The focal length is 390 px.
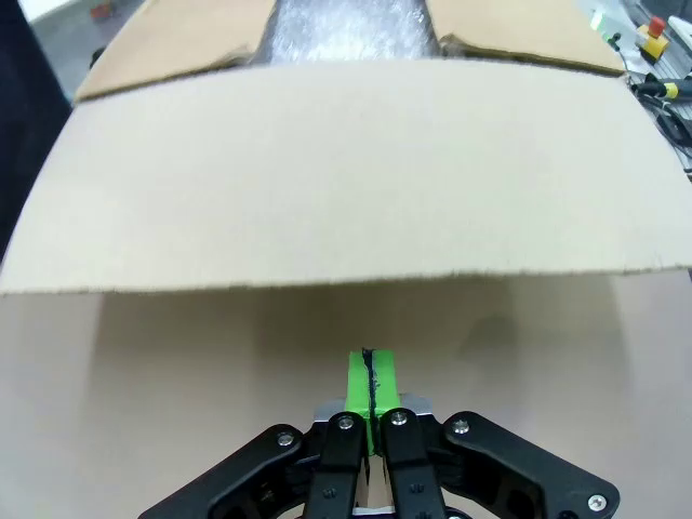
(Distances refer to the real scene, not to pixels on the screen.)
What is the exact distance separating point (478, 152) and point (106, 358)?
0.828 ft

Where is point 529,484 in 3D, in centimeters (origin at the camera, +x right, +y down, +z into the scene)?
(4.5, 5.4, 7.8)

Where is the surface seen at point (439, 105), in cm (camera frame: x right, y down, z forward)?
(4.2, -6.9, 15.8)

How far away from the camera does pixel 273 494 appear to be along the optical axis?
96 mm

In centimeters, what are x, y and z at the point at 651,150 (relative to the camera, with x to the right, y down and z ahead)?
(15.1, -5.6, 14.4)

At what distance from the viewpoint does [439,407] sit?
0.666 ft

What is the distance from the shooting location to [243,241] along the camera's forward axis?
0.128 metres

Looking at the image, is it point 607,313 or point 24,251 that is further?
point 607,313

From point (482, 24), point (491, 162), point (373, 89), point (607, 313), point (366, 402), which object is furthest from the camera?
point (607, 313)

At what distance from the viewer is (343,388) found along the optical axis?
212 millimetres

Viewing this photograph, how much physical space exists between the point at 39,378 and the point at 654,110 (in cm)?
91.3

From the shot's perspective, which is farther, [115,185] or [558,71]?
[558,71]

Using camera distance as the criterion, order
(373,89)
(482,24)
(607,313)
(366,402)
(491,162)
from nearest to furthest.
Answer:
(366,402) < (491,162) < (373,89) < (482,24) < (607,313)

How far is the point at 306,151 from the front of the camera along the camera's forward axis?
0.147 metres

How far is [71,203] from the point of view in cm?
14.6

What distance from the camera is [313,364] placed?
0.220 m

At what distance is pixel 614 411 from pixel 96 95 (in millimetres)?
377

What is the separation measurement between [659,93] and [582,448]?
68.2 centimetres

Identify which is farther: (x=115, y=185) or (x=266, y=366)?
(x=266, y=366)

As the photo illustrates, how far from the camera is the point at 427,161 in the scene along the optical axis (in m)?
0.142

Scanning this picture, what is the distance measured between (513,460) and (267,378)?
0.521 feet

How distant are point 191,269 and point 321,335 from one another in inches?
4.60

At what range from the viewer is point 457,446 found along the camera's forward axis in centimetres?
9.4
